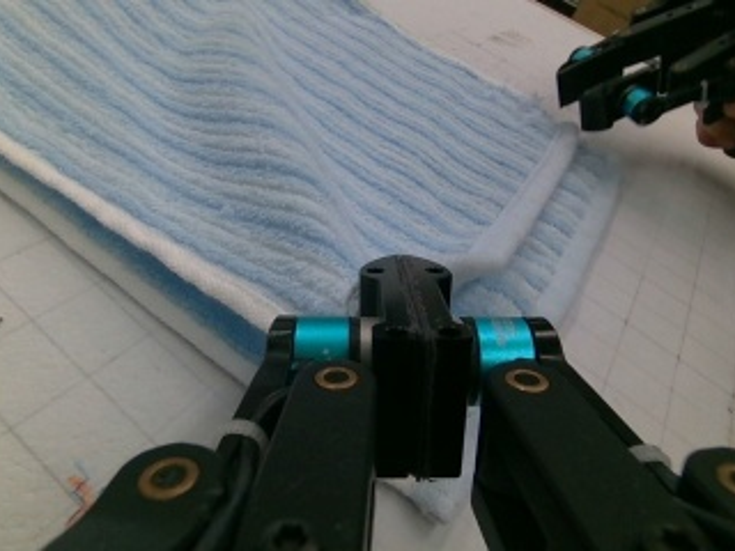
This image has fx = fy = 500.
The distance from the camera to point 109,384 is 5.0 in.
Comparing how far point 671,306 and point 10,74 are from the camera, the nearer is point 10,74.
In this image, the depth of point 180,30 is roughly 9.3 in.
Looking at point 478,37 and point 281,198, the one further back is point 478,37.
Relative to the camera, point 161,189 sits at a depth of 6.8 in.
